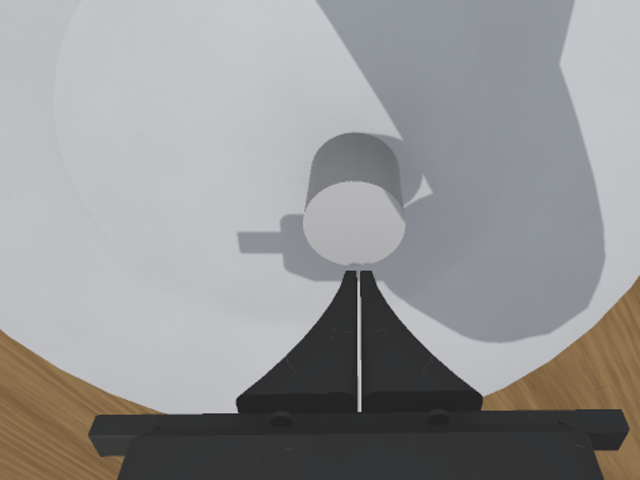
Please compute the straight-line distance between pixel (99, 322) and the cap @ (353, 200). A rough figure will do. -> 12 centimeters.
Determine whether pixel (484, 29) is positioned at a distance of less than 20 centimeters from the camera. Return a boolean. -> True
Estimate depth: the cap @ (353, 200). A rough figure will do. -> 15 centimeters.
How long would a straight line from the plate @ (214, 127) to pixel (165, 166) be? A rough figure will do. -> 2 centimeters.
depth from camera for pixel (534, 60)
A rough figure will do. -> 15 centimeters.
How far does the camera sit from the plate @ (214, 127)? A rough figure will do. -> 17 centimeters.
depth from camera for pixel (512, 151)
A rough figure will do. -> 17 centimeters.
I want to know how far pixel (608, 214) is from pixel (534, 60). A rough figure will do. -> 6 centimeters.
